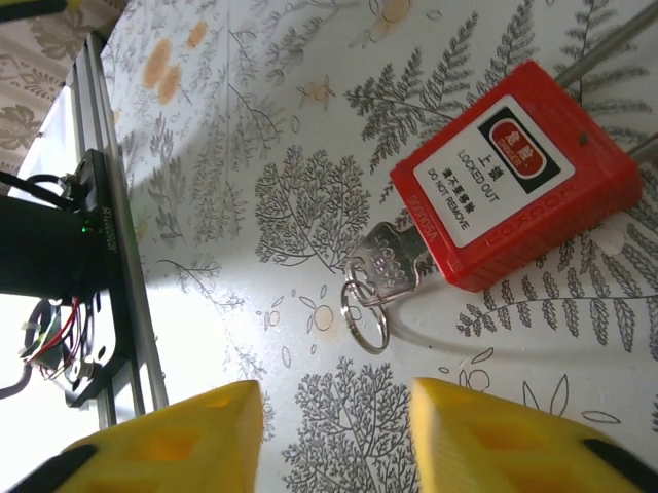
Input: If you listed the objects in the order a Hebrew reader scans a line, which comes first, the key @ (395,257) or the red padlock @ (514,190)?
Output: the red padlock
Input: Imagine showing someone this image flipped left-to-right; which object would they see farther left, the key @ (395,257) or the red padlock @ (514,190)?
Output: the red padlock
